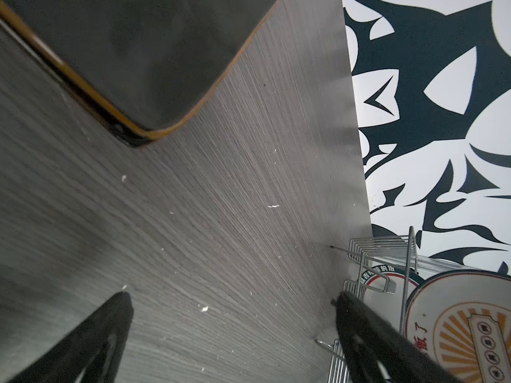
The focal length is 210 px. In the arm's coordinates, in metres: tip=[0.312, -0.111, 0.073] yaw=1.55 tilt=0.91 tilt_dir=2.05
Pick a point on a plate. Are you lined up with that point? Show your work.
Plate: at (466, 325)
Going straight down, the gripper lands at: (154, 264)
Gap right in the image ≈ 0.327 m
Gap up in the image ≈ -0.135 m
Image right, in the arm's axes = (cos(yaw), sin(yaw)) = (cos(1.55), sin(1.55)) = (0.021, 1.000)
Image up, in the arm's axes = (-sin(yaw), cos(yaw)) = (-1.000, 0.021)
Move = gap right * image right + gap up * image up = 0.327 * (0.021, 1.000) + (-0.135) * (-1.000, 0.021) = (0.142, 0.324) m
Target = tip + move = (0.312, -0.111) + (0.142, 0.324) = (0.454, 0.213) m
Length of the move = sqrt(0.142^2 + 0.324^2) = 0.354 m
Lined up (within 0.02 m)? 0.354 >= 0.02, so no
